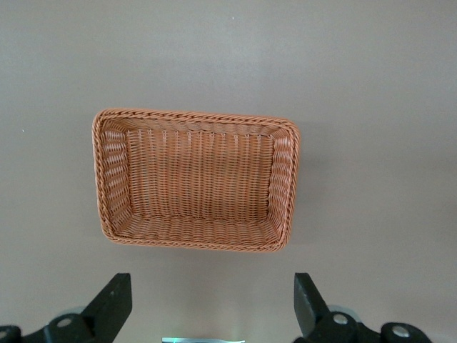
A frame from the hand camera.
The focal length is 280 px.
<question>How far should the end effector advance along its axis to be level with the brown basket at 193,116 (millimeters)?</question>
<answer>Roughly 294 mm ahead of the tips.</answer>
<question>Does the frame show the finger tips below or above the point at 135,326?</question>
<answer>The finger tips appear above the point at 135,326 in the frame.</answer>
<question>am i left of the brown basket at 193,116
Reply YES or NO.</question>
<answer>NO</answer>
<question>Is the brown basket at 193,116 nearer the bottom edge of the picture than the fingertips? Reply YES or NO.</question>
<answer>NO.</answer>
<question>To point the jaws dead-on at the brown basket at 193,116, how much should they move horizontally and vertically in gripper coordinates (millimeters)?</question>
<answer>Move the gripper 51 mm to the left and 131 mm up.</answer>
